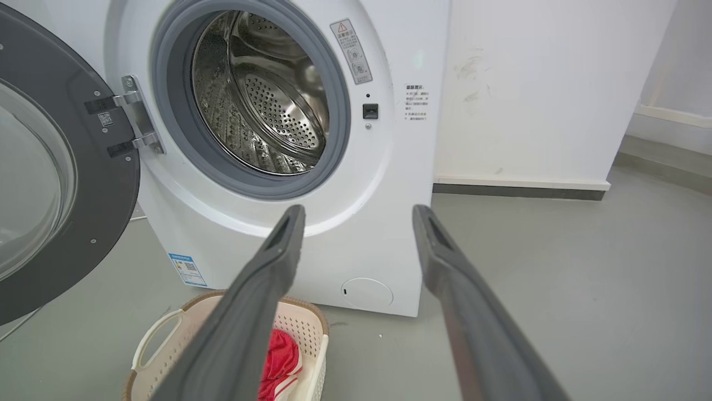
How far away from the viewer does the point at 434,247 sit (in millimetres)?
89

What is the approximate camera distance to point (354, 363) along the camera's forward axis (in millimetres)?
574

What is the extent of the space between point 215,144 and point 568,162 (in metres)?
1.114

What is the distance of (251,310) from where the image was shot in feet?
0.228

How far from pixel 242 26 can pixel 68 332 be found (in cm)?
92.3

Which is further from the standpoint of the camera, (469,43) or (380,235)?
(469,43)

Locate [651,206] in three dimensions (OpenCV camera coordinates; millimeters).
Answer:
(1082, 33, 943)

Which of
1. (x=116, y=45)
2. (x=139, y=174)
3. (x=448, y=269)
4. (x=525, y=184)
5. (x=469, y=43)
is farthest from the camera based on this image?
(x=525, y=184)

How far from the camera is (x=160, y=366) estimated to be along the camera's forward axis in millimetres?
468

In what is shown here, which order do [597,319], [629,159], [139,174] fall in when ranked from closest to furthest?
[139,174]
[597,319]
[629,159]

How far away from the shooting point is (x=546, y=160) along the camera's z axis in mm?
960

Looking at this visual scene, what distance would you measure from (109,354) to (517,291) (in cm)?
100.2

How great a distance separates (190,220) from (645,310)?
1.070 meters

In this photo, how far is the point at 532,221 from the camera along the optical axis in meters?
0.926

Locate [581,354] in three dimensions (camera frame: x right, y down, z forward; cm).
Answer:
(47.8, 32.9, 55.1)

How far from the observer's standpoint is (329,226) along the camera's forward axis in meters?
0.522

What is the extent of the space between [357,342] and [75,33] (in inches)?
30.11

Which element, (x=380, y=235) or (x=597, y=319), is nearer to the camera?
(x=380, y=235)

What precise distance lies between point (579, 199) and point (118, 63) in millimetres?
1387

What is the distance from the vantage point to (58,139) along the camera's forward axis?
388 mm

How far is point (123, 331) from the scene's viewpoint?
665mm

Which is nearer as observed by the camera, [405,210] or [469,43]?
[405,210]

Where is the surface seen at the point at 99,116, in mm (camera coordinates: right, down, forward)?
(-406, -129, 427)
